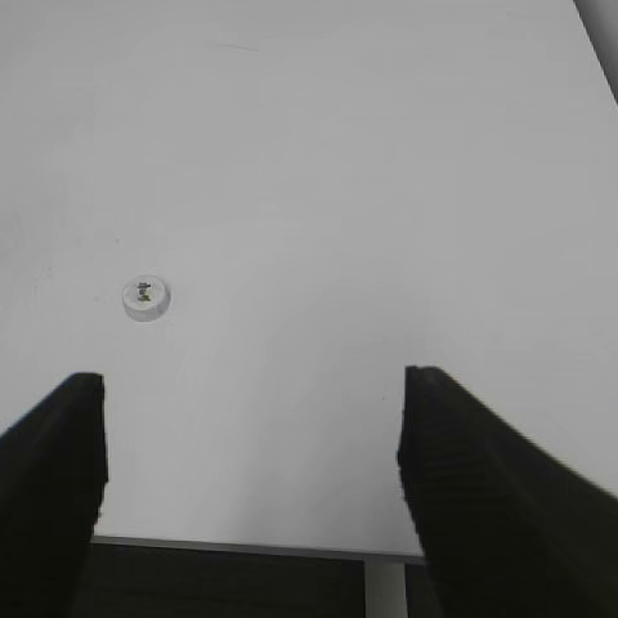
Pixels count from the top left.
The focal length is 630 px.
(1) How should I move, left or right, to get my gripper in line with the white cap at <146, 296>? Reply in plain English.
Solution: In the photo, the white cap at <146, 296> is found to the left of the gripper.
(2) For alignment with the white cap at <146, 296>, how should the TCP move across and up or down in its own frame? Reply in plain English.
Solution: The in-plane displacement from the gripper axis to the white cap at <146, 296> amounts to 0.066 m to the left and 0.102 m down.
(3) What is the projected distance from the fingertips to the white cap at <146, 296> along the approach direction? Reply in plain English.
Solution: Counting only the direction the gripper points, the white cap at <146, 296> is ahead of the jaw tips by 0.271 m.
